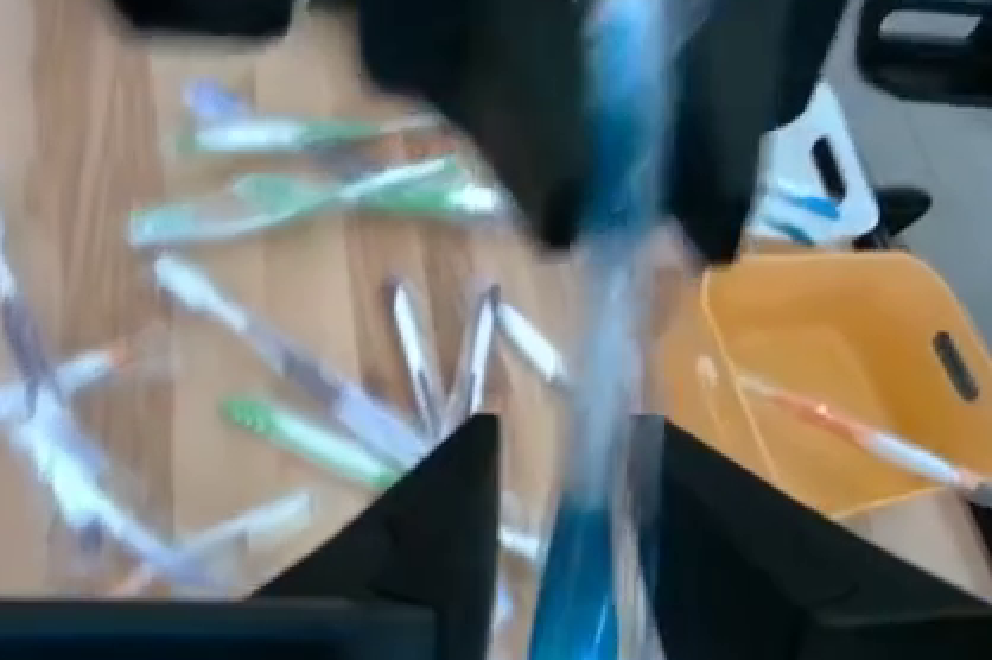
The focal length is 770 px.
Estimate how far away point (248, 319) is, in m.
0.371
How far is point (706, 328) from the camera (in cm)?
39.2
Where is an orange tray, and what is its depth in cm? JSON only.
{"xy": [838, 324], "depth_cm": 52.6}
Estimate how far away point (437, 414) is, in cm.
38.4
